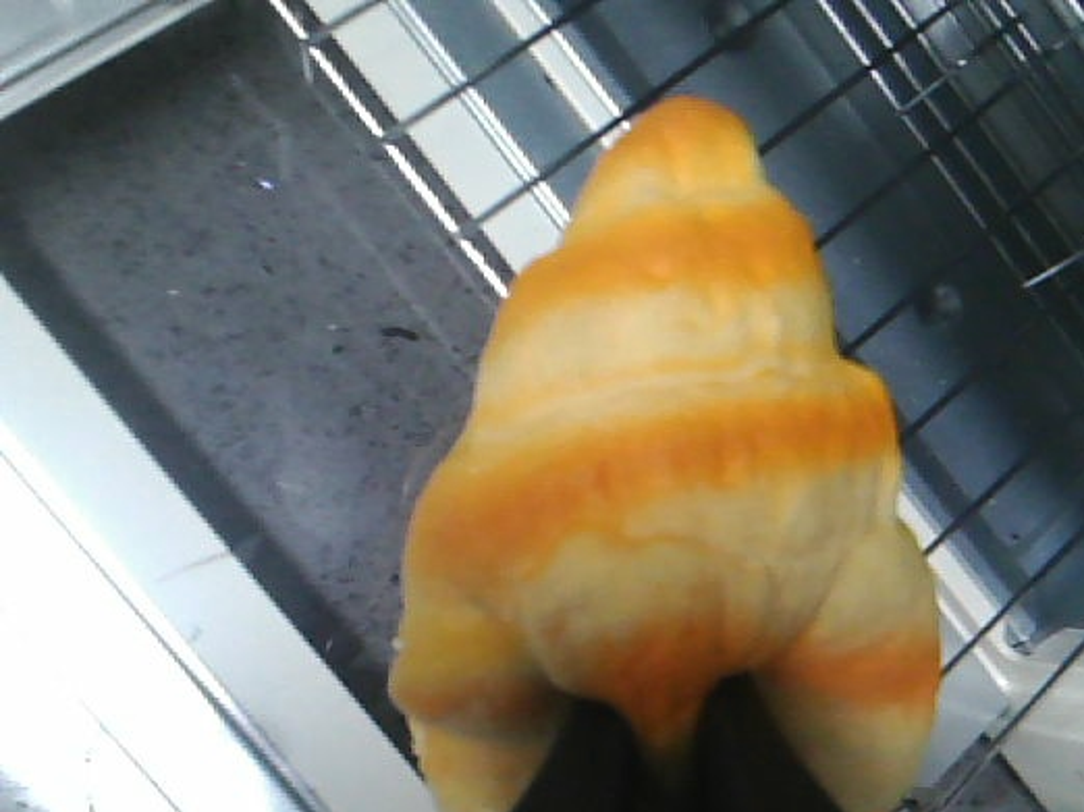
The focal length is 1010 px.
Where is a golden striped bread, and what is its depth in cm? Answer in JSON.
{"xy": [657, 513], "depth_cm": 10.6}
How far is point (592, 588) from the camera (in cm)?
10.4
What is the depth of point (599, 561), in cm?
10.5
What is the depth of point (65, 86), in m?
0.235
